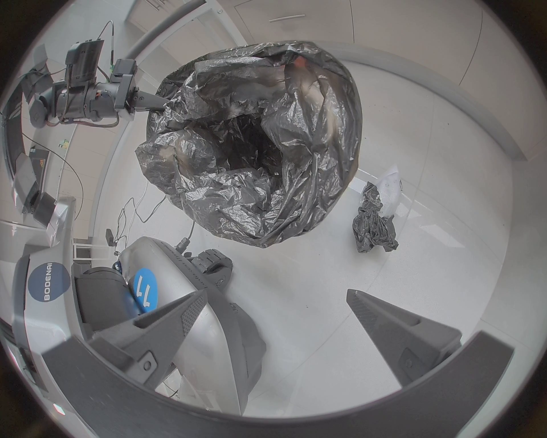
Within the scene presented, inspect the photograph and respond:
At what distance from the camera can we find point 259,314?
1.272 feet

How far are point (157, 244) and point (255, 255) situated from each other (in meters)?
0.254

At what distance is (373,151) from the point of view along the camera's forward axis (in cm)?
33.4

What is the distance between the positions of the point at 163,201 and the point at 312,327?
2.641 ft

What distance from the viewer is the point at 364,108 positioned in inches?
13.77

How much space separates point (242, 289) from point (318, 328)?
24.1cm

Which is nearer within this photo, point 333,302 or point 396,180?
point 396,180

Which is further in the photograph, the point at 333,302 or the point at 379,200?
the point at 333,302

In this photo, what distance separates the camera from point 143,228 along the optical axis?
67.6cm

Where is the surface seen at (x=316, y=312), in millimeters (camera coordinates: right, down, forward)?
(112, 245, 338)

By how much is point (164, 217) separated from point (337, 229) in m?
0.720

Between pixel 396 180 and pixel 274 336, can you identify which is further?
pixel 274 336

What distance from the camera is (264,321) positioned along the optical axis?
14.98 inches

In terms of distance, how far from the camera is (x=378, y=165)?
0.327 m

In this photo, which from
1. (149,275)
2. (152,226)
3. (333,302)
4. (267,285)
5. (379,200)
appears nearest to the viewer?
(149,275)

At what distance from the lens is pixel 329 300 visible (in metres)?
0.332

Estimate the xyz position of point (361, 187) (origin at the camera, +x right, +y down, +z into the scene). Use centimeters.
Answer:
(22.2, -7.9, 33.9)

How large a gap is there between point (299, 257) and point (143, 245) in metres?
0.370

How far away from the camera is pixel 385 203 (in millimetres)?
259

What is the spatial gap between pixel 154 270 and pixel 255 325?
30.5 cm

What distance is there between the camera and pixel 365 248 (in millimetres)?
243

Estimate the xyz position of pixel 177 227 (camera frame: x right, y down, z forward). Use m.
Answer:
(-0.408, 0.036, 0.555)

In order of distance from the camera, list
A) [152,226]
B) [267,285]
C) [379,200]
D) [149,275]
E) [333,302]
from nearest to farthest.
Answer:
[149,275]
[379,200]
[333,302]
[267,285]
[152,226]
